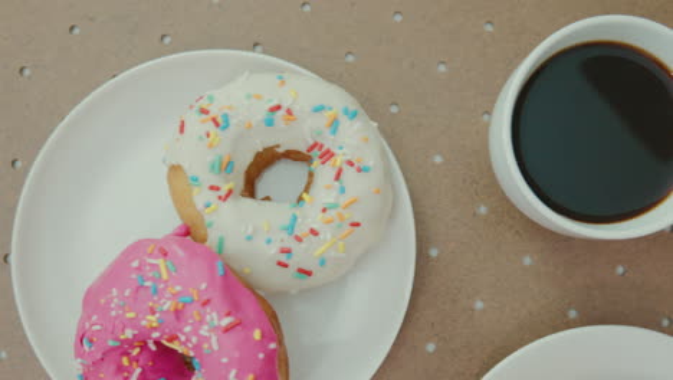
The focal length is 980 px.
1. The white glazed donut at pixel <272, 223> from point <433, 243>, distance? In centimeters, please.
8.0 centimeters.
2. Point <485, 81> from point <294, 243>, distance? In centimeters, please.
11.6 centimeters.
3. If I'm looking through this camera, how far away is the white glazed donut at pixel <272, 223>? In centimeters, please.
38.9 centimeters.
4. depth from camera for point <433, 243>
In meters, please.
0.431 meters.
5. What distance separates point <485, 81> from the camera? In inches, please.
17.1 inches.
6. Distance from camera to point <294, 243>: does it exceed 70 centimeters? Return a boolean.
False
